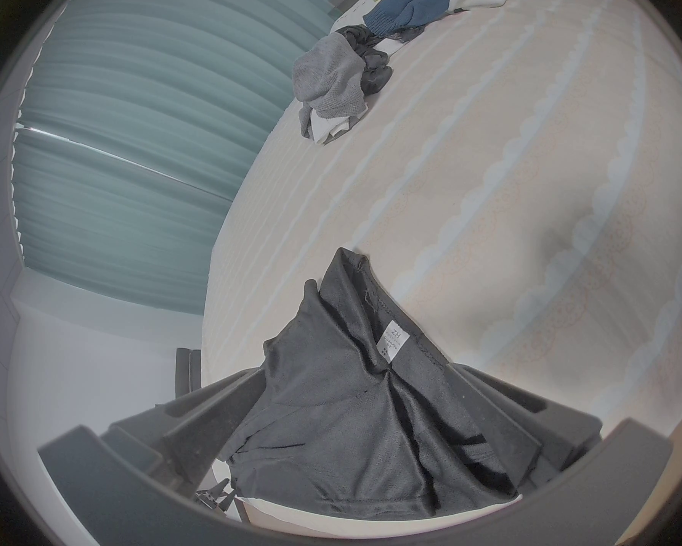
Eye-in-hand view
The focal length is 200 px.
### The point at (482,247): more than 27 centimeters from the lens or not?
No

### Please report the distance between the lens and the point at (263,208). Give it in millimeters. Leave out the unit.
511

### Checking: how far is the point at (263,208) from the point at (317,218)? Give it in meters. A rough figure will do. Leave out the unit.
0.31

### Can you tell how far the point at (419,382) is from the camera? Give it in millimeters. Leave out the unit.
122

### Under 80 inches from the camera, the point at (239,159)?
Yes

